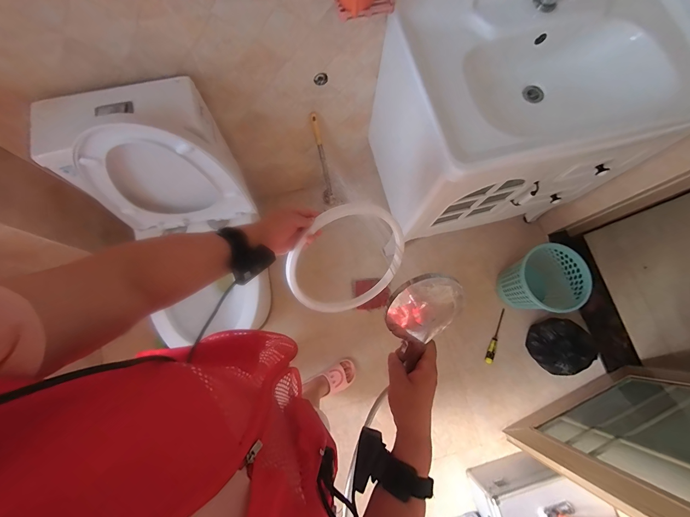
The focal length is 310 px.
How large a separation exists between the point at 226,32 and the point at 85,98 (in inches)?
14.62

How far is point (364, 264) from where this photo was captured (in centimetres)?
143.1

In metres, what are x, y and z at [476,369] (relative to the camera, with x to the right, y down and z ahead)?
(0.591, 0.500, 1.369)

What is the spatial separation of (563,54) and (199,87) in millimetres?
1000

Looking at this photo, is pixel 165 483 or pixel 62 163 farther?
pixel 62 163

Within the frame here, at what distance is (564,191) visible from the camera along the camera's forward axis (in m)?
1.124

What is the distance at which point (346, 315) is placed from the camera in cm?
140.0

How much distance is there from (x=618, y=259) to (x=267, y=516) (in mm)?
2139

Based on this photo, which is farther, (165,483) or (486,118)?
(486,118)

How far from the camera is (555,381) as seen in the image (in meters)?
1.350

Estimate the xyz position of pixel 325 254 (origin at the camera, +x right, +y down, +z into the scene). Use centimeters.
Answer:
(-8.9, -1.9, 139.4)

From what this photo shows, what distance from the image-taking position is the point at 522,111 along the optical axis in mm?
930

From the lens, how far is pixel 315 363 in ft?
4.522

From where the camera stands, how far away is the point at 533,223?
154.1 centimetres

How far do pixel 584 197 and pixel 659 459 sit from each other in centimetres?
89.3

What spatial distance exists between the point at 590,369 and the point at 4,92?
2.204 metres

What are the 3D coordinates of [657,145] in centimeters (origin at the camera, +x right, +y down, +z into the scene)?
(95.4, -34.4, 92.7)

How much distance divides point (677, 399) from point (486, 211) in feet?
2.970

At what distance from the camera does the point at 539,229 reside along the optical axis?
153.2cm

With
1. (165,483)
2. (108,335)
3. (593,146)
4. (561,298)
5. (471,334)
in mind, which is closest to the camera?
(165,483)

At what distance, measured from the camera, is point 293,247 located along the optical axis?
0.595m

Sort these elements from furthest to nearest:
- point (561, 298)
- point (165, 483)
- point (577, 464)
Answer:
point (561, 298)
point (577, 464)
point (165, 483)

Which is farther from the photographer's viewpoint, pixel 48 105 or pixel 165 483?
pixel 48 105
